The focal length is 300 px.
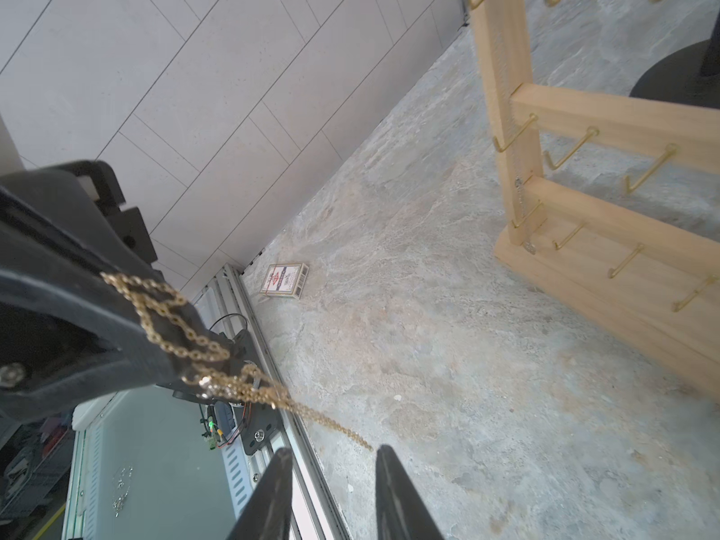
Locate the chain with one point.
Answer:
(175, 318)

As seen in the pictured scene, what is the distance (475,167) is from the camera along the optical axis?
1.544 ft

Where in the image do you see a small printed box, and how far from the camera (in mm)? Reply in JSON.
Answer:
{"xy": [285, 280], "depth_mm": 548}

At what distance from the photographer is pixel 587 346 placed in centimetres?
30.3

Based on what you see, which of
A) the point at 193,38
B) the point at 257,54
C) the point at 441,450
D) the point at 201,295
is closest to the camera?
the point at 441,450

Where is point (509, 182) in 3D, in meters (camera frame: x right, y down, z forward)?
(0.132, -0.072, 0.291)

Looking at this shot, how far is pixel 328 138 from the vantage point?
2.257 ft

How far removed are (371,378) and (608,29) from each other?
0.548 m

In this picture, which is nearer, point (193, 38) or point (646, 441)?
point (646, 441)

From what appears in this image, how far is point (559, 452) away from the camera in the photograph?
276 mm

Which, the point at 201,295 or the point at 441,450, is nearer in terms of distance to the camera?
the point at 441,450

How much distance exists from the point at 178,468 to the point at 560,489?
55.2cm

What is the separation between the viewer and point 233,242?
689 millimetres

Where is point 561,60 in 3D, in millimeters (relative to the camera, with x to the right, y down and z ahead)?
(286, -280, 481)

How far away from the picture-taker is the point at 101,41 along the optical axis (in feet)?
1.411

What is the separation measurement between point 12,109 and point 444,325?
2.230 feet

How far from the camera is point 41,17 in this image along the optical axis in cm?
38.9

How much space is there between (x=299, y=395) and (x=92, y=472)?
0.589 metres

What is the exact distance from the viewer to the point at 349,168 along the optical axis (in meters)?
0.628
